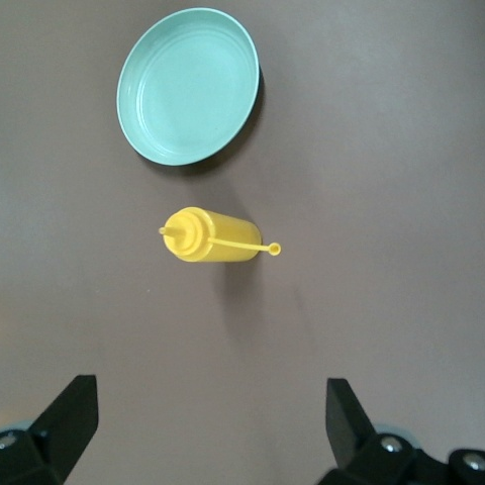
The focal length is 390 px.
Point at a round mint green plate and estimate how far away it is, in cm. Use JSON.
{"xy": [188, 86], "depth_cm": 50.4}
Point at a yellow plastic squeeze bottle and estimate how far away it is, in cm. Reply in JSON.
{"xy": [199, 234], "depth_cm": 32.5}
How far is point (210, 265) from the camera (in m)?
0.481
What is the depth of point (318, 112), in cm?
44.6
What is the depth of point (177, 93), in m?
0.509
